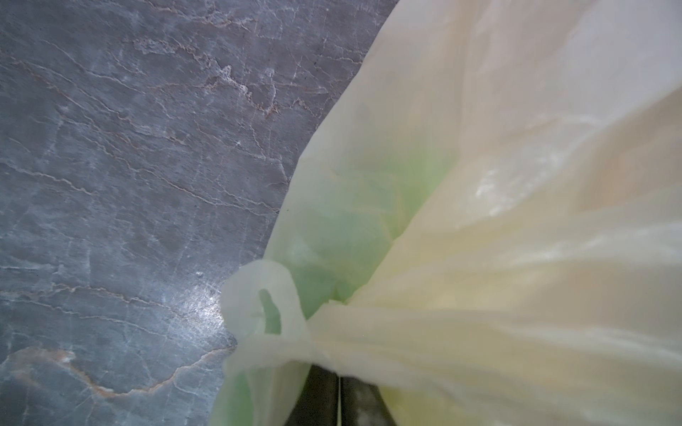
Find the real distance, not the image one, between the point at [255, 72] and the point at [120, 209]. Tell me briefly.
~10.6 cm

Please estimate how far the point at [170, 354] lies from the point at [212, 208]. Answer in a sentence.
My estimate is 7.9 cm.

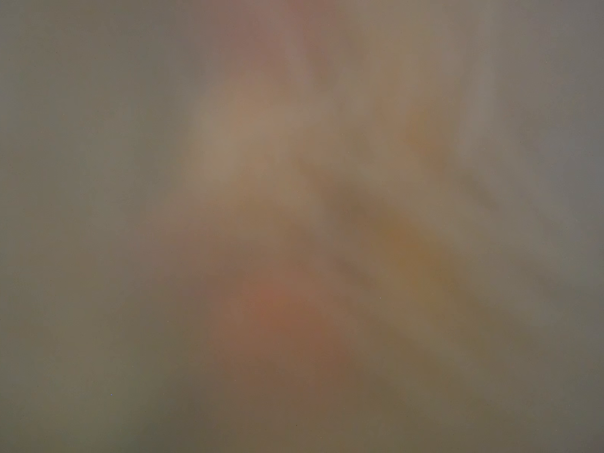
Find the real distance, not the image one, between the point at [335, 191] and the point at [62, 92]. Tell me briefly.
~23.0 cm

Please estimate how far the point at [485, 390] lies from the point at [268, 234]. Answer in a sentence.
My estimate is 12.7 cm.

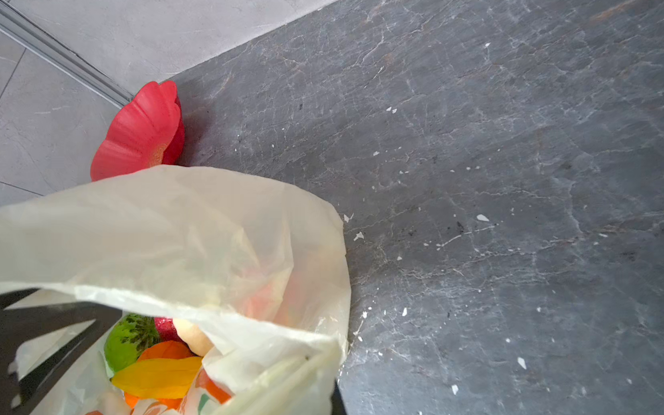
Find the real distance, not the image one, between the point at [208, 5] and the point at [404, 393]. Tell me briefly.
~61.0 cm

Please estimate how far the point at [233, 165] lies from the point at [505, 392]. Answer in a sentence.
My estimate is 39.3 cm.

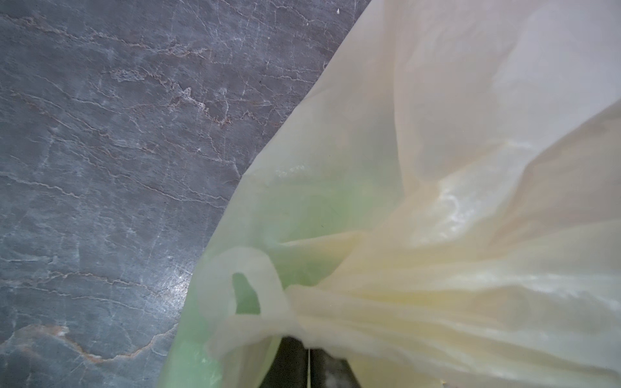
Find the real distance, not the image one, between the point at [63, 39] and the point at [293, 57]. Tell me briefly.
~16.0 cm

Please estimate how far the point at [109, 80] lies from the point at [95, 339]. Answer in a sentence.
My estimate is 16.4 cm.

